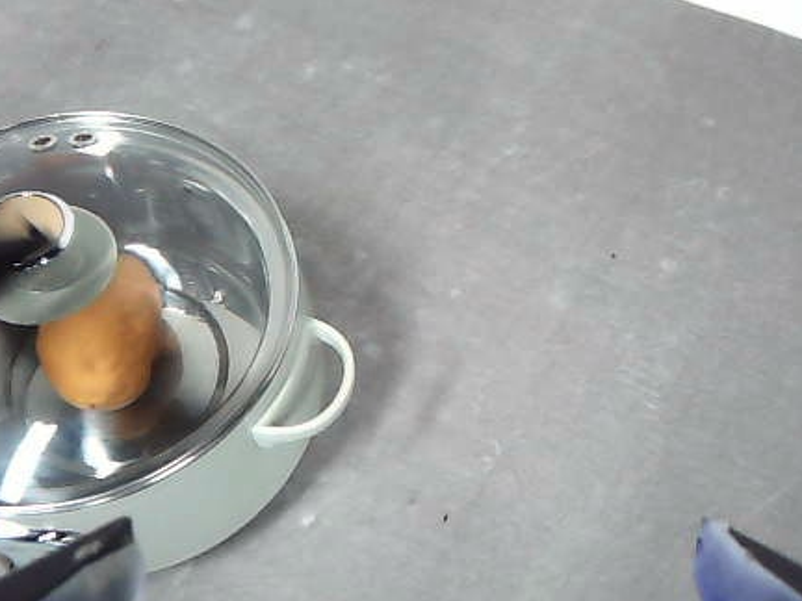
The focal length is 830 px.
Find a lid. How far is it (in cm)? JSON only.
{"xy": [116, 186], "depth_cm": 48.7}
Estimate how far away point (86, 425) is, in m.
0.492
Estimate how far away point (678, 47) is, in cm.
71.2
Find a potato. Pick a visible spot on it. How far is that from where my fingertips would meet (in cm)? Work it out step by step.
Where the fingertips would meet: at (420, 539), depth ≈ 13.4 cm
Potato: at (99, 351), depth ≈ 45.7 cm
Forward = object depth - fingertip depth = 45.7 - 13.4 = 32.3 cm
Right of the fingertips ≈ -17.5 cm
Down from the fingertips ≈ -4.0 cm
Distance = √(forward² + right² + down²) = √(32.3² + (-17.5)² + (-4.0)²) = 37.0 cm
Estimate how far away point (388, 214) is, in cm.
62.6
